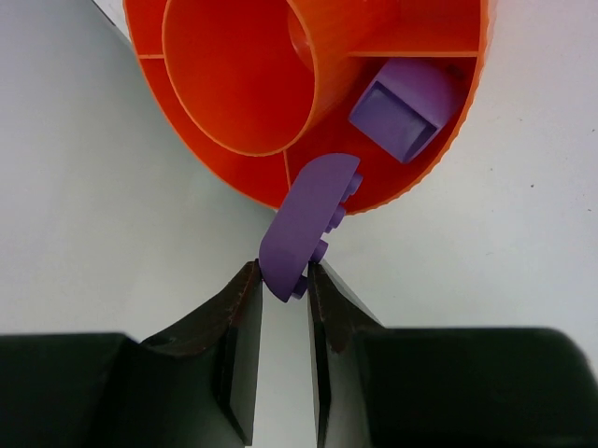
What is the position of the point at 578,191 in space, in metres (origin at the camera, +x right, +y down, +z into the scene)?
(0.154, -0.018, 0.202)

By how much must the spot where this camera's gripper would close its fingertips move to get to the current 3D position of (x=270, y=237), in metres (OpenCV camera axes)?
(-0.005, -0.014, -0.010)

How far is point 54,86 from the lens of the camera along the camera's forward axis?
31.5 centimetres

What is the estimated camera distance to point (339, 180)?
5.29 inches

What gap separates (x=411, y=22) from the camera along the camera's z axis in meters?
0.165

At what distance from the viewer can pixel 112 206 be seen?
12.28 inches

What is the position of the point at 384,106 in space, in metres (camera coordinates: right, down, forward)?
(0.032, -0.046, 0.142)

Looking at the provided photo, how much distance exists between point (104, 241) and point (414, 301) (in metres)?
0.262

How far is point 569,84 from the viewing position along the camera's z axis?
0.177 metres

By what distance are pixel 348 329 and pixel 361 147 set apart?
12.6 centimetres

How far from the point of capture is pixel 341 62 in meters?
0.121

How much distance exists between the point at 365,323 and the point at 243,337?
0.035 metres

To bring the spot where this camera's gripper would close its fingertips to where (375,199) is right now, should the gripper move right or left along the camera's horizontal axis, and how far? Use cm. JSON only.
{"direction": "right", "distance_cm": 3.8}

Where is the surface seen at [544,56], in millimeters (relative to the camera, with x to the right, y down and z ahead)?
(117, -81, 175)

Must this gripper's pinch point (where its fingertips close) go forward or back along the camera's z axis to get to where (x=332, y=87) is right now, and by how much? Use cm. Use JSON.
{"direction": "back", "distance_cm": 2.6}

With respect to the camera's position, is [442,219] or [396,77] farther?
[442,219]

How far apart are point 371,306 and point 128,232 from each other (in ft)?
0.737

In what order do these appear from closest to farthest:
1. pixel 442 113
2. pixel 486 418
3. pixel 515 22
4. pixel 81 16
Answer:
pixel 486 418 < pixel 442 113 < pixel 515 22 < pixel 81 16

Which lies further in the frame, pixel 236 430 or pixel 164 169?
pixel 164 169

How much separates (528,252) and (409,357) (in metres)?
0.245

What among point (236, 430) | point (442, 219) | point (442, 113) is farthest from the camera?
point (442, 219)

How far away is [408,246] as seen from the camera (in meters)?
0.278

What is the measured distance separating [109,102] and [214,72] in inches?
9.51

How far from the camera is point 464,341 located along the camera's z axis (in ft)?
0.110

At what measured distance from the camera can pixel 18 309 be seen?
24.9 cm

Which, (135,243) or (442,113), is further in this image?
(135,243)

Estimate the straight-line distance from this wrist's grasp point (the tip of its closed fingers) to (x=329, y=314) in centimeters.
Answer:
6.1
